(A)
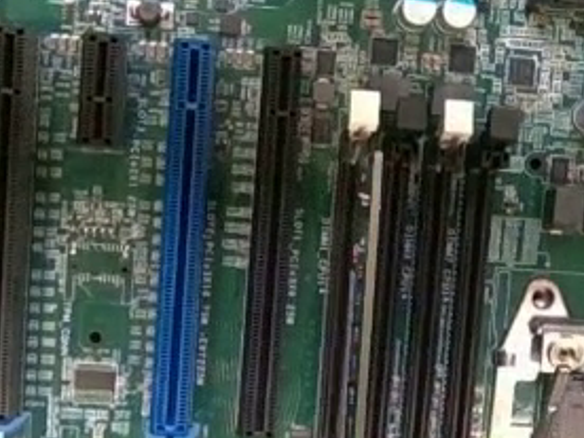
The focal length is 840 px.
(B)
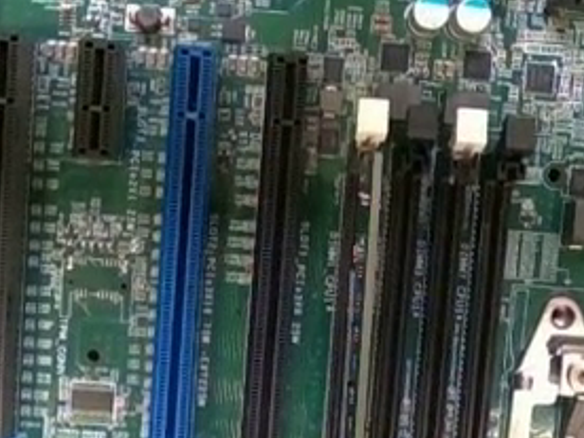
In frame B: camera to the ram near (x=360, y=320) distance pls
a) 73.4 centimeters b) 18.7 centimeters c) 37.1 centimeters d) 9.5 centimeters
b
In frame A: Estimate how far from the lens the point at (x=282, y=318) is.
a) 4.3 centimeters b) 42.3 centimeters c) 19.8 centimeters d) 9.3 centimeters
c
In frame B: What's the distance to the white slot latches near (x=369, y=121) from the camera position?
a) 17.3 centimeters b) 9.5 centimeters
a
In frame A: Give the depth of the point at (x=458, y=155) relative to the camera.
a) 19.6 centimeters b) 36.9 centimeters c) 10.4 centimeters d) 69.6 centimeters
a
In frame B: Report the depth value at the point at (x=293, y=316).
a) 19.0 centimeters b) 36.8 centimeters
a
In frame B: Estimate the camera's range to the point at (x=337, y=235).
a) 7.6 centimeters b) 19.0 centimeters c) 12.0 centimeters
b
